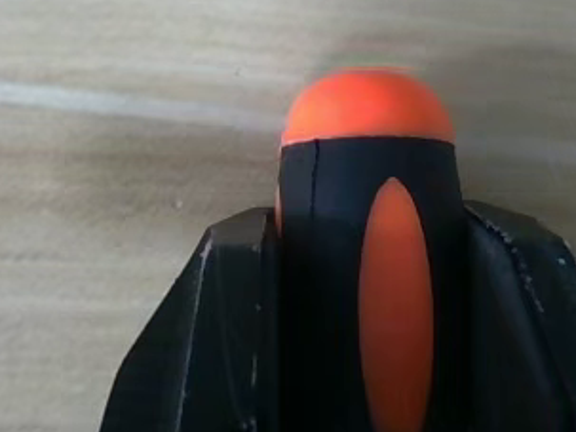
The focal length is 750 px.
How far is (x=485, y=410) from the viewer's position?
0.086 m

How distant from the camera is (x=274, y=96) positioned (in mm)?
113

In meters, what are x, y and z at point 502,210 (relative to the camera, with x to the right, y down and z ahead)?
(0.030, -0.001, 0.103)

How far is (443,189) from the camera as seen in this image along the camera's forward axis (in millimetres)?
93

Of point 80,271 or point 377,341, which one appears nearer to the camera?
point 377,341

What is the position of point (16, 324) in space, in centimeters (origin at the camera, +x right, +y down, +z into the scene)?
(-4.0, 1.6, 11.1)

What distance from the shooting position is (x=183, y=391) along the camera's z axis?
69mm

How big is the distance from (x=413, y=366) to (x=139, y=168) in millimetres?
51

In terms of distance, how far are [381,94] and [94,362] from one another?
56 millimetres

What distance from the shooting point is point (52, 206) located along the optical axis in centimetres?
11.3

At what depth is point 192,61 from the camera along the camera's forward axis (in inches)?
4.52

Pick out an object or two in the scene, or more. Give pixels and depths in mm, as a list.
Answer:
- screwdriver [369,278]: 86 mm

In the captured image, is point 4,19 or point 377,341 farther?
point 4,19

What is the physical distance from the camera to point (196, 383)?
0.070 meters

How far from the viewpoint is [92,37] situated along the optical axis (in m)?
0.116

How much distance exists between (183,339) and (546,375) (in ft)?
0.114

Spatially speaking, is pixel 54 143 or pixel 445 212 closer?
pixel 445 212

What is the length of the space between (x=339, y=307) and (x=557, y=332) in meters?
0.025
